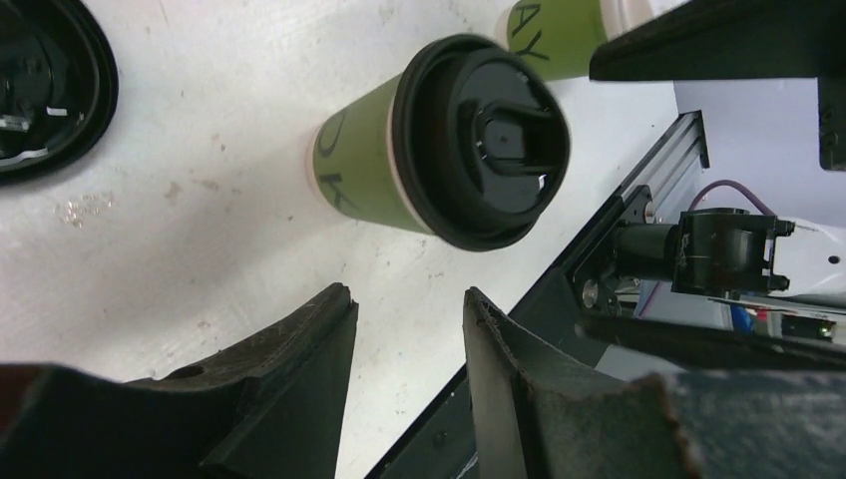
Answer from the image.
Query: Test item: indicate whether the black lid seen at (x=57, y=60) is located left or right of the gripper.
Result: Left.
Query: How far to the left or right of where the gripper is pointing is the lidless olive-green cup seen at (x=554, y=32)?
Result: Right 0.096 meters.
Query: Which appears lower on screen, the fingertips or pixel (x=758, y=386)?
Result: Pixel (x=758, y=386).
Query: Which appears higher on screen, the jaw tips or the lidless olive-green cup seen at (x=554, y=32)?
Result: The lidless olive-green cup seen at (x=554, y=32).
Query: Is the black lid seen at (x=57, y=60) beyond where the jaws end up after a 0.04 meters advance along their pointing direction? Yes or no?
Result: Yes.
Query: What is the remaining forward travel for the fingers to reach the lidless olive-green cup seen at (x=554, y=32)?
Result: ~0.226 meters.
